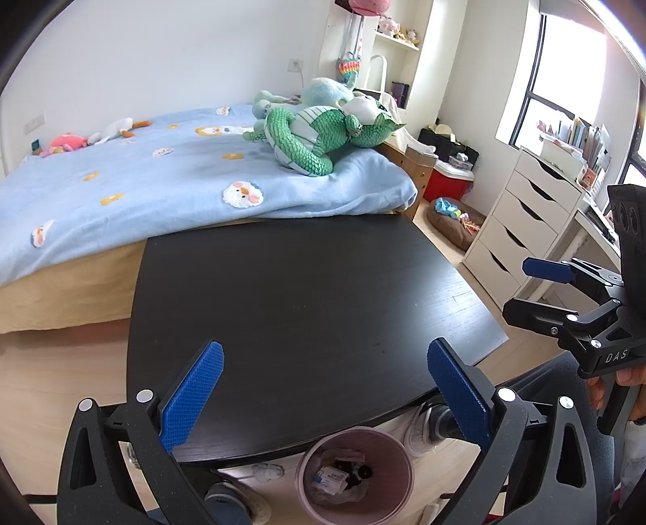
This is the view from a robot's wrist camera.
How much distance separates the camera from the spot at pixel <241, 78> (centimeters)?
I'd say 103.7 cm.
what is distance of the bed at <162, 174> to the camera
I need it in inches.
20.6 in, roughly.
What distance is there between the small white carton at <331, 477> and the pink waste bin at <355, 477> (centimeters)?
It's about 6.5 cm.
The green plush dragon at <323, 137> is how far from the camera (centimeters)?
I'd say 54.0 cm.
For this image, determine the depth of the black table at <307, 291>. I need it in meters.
0.368 m.
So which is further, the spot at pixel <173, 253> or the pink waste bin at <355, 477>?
The pink waste bin at <355, 477> is deeper.
